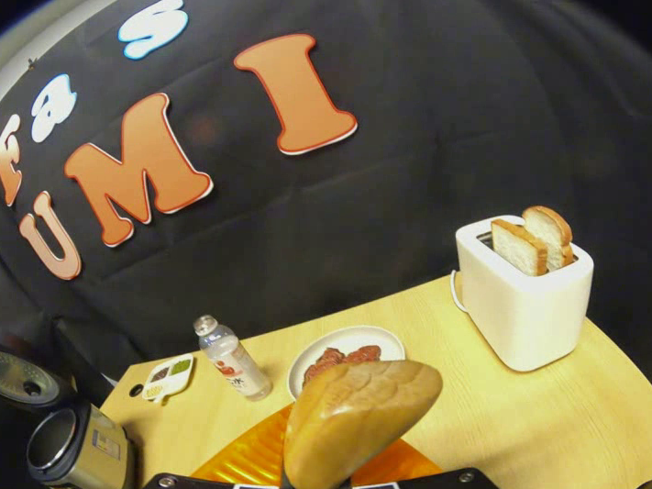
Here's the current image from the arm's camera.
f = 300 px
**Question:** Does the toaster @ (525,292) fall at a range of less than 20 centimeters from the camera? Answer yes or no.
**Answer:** No

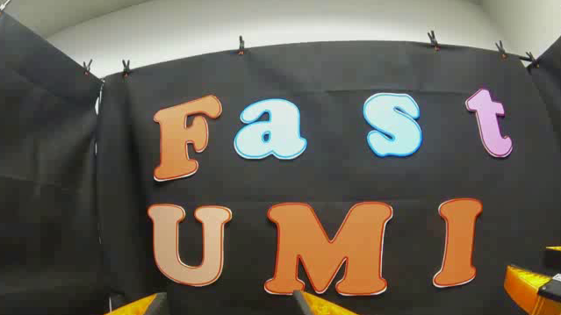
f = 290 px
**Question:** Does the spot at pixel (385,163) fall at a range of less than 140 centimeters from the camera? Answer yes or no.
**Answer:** Yes

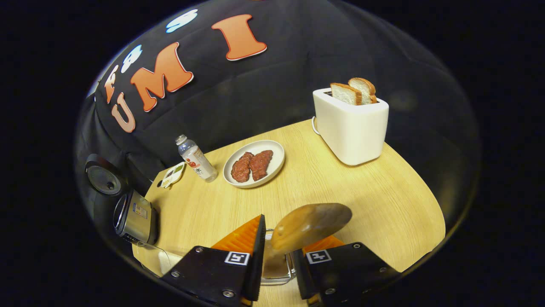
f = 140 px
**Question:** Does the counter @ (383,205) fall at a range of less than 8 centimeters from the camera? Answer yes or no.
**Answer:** No

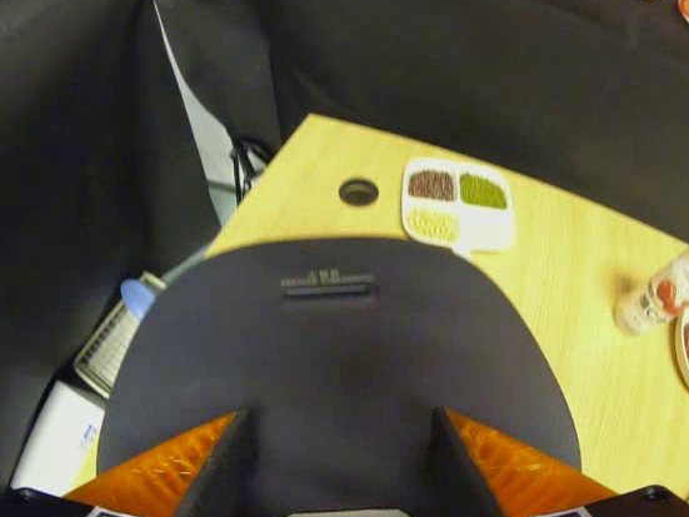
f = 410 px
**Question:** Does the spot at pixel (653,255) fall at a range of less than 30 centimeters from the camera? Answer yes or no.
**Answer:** No

